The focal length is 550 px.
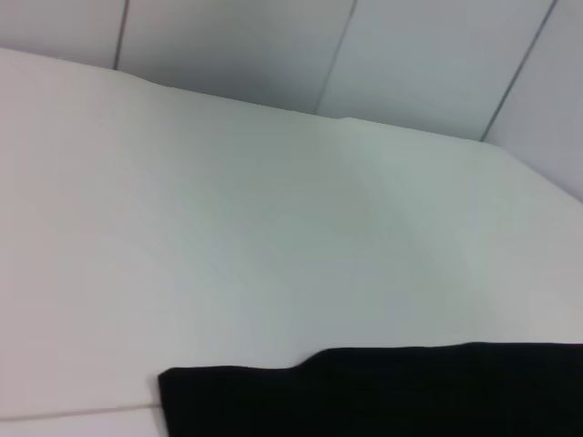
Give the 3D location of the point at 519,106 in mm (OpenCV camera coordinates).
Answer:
(465, -231, 1113)

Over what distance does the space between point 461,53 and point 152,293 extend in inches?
32.84

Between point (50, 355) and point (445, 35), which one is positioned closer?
point (50, 355)

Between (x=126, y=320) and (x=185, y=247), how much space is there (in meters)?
0.110

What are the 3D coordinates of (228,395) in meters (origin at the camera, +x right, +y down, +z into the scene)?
(-0.035, 0.106, 0.341)

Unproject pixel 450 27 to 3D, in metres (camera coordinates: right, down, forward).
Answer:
(0.293, -0.345, 0.993)

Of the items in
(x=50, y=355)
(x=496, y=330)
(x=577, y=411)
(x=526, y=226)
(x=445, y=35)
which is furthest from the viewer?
(x=445, y=35)

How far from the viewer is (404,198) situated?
0.736 metres

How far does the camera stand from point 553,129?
3.467ft

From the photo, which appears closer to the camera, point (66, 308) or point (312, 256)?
point (66, 308)

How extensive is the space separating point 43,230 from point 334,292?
24.4 centimetres

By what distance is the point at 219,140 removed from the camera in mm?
698

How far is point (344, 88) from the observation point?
3.198 ft

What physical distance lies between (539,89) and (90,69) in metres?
0.821

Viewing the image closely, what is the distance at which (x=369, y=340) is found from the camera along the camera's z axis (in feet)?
1.462

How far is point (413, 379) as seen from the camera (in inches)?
16.41

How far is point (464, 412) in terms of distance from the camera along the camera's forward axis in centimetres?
40.2

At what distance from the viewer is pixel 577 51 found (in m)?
1.017

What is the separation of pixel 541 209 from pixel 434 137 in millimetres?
250

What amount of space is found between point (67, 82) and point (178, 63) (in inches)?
7.67

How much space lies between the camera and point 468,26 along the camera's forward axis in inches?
39.62

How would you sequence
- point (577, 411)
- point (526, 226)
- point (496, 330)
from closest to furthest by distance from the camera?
point (577, 411)
point (496, 330)
point (526, 226)

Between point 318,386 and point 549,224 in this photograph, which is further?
point 549,224
